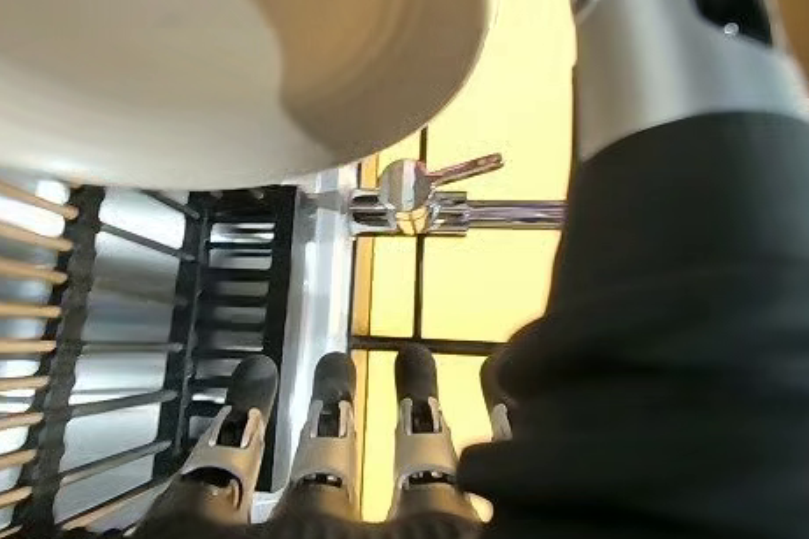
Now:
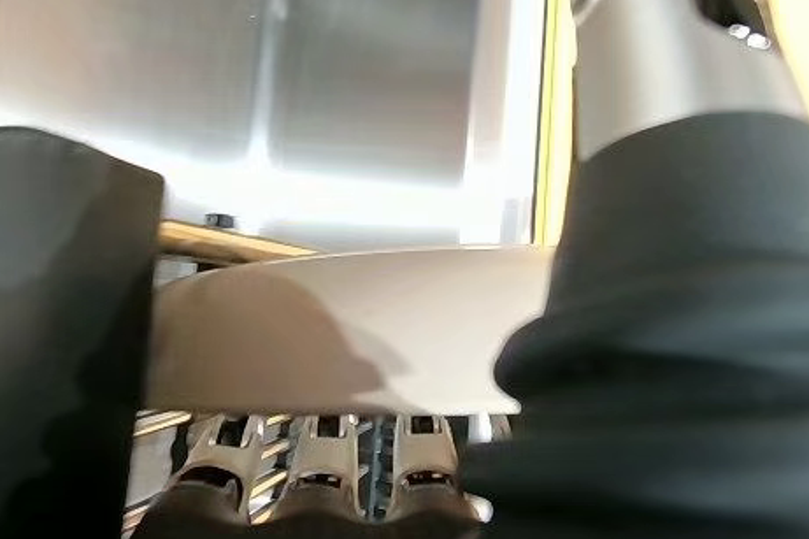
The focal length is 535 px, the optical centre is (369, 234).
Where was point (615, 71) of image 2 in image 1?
on the gripper
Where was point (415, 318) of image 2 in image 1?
out of view
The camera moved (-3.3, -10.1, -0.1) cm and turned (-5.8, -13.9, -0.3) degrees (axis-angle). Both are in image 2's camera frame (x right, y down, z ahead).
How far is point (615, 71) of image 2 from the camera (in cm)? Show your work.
Match in image 1: it moves with the camera, so can't triangulate
Estimated depth: about 6.5 cm
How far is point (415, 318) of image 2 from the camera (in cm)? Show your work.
Match in image 1: out of view, so can't triangulate
Estimated depth: about 8.2 cm
